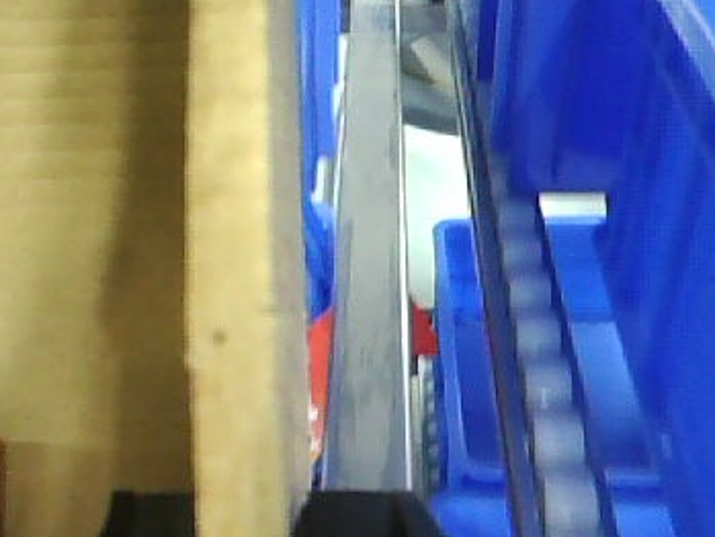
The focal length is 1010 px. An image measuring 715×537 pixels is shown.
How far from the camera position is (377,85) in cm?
71.7

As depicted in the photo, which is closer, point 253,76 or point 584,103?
point 253,76

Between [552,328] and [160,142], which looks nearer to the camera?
[160,142]

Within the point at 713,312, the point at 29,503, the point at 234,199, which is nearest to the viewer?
the point at 234,199

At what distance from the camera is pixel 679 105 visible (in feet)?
1.466

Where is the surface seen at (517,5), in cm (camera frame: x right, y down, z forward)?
(8.5, -14.1, 56.0)

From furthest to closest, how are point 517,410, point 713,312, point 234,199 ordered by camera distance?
point 517,410, point 713,312, point 234,199

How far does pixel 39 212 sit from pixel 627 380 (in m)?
0.347

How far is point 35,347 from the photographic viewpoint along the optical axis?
0.258 meters

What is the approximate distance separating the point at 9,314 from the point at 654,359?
1.081 feet

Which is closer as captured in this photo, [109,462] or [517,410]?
[109,462]

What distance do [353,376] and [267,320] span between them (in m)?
0.423

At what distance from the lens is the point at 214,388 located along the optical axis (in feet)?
0.264

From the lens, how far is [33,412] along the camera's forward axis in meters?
0.253

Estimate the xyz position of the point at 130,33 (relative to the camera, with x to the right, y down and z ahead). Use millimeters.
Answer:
(-63, -66, 281)

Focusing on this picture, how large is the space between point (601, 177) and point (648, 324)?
0.509 feet

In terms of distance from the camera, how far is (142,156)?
27.3 centimetres

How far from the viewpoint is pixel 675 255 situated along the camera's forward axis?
0.459 metres

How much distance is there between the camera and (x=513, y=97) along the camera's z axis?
1.994ft

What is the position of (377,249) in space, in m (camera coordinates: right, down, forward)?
(0.012, -0.011, 0.590)

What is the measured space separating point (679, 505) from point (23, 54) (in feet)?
1.066

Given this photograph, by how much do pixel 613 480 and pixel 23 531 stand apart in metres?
0.307

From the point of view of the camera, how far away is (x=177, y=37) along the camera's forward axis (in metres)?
0.280
